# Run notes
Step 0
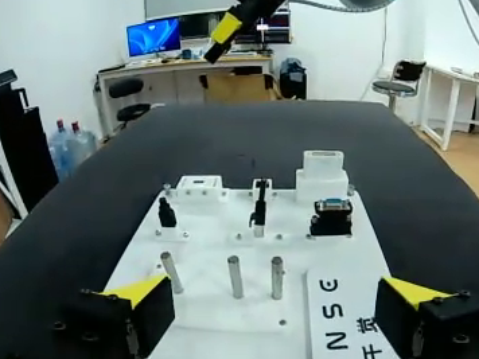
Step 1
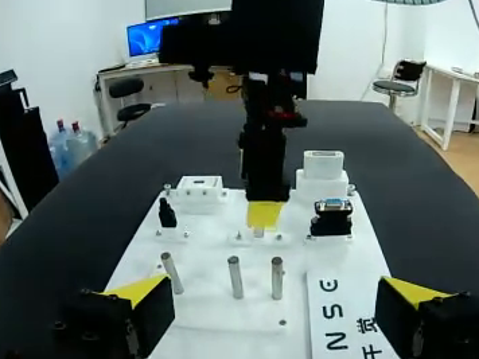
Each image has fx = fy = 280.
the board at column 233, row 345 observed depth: 17.4 cm
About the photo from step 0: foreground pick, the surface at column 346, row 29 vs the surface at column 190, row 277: The surface at column 190, row 277
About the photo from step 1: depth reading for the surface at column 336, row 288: 21.0 cm
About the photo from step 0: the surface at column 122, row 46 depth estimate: 268.2 cm
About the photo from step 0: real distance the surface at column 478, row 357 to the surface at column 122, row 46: 333.1 cm
